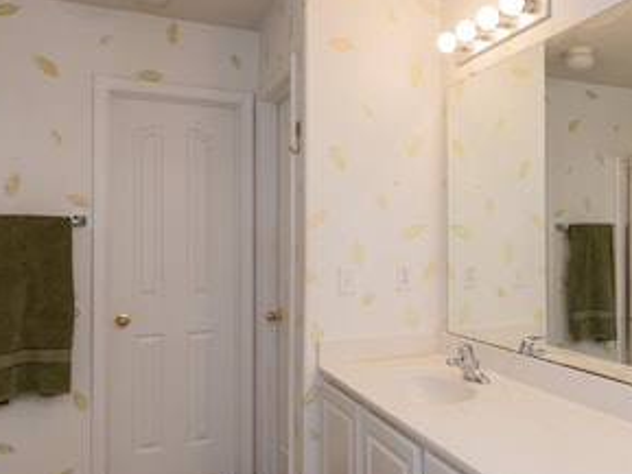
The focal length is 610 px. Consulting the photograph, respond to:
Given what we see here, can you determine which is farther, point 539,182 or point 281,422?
point 281,422

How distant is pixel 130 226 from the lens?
3124mm

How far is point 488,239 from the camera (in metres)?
2.21

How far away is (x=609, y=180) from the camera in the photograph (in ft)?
5.24

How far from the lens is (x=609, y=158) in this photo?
1.60 meters

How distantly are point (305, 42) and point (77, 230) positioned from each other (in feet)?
4.55

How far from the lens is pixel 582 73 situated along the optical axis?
1698 millimetres

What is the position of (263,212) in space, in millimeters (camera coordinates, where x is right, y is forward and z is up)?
(-239, 3193, 122)

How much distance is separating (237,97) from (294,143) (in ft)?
2.70

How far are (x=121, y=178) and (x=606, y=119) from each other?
229 cm

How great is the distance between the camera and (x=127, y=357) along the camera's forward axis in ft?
10.2

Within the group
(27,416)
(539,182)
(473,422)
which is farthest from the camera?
(27,416)

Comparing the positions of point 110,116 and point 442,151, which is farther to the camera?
point 110,116

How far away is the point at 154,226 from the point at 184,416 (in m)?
0.95

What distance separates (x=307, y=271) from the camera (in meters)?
2.35

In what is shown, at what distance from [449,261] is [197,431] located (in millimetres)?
1611

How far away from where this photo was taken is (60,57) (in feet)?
9.77

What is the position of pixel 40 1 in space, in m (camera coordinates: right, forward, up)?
(-1.18, 2.97, 1.04)

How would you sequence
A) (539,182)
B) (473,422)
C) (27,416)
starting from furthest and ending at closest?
(27,416) → (539,182) → (473,422)

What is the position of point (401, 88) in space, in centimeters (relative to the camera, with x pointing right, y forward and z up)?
(36, 244, 60)

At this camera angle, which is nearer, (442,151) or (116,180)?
(442,151)

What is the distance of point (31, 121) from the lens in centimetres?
294

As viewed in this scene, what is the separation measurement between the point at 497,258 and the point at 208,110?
5.75 ft
